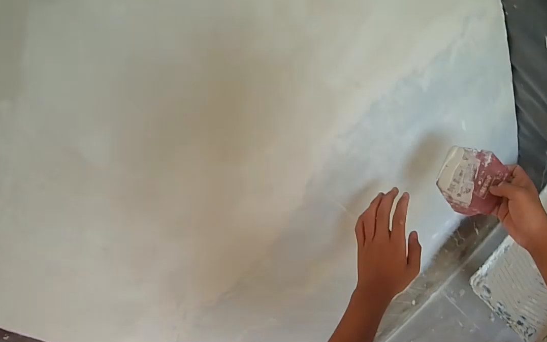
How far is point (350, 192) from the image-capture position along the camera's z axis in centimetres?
46.7

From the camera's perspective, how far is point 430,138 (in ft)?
1.587

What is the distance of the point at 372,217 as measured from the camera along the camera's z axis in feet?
1.368

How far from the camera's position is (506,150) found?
2.121 ft

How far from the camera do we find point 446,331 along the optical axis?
0.971 meters

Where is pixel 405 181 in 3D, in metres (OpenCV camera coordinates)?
(0.234, 0.017, 0.522)

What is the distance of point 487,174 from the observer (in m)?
0.367

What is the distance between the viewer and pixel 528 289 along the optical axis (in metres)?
0.520

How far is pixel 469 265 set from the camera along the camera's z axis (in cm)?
103.9

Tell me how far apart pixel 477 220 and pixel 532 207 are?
2.232 feet

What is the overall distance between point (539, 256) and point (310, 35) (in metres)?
0.385

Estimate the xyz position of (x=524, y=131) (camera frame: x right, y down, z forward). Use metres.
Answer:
(0.630, -0.120, 0.605)

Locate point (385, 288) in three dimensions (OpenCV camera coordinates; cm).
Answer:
(14.6, 15.8, 37.8)

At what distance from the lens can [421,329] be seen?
1040 mm
